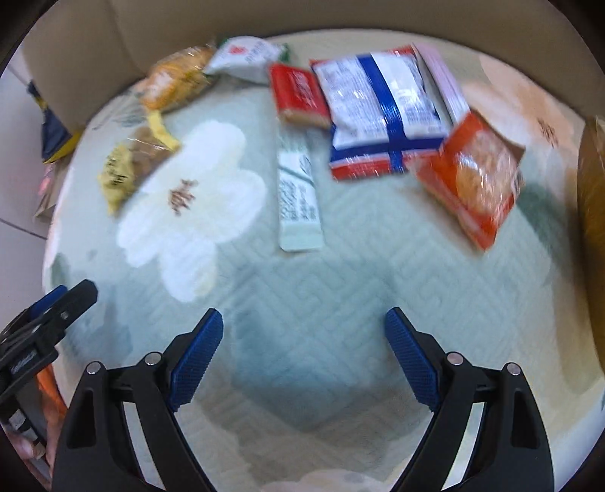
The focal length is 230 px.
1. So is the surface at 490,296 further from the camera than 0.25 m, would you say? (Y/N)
N.
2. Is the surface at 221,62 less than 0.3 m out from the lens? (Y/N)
Y.
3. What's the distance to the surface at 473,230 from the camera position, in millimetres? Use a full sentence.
The surface at 473,230 lies at roughly 112 mm from the camera.
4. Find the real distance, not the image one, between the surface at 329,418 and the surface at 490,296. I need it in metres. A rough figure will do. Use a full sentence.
From the surface at 329,418 to the surface at 490,296 it is 0.13 m.
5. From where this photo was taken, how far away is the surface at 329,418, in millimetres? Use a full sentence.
The distance between the lens and the surface at 329,418 is 110 mm.
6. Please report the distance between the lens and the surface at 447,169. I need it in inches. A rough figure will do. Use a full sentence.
The camera sees the surface at 447,169 at a depth of 4 in.
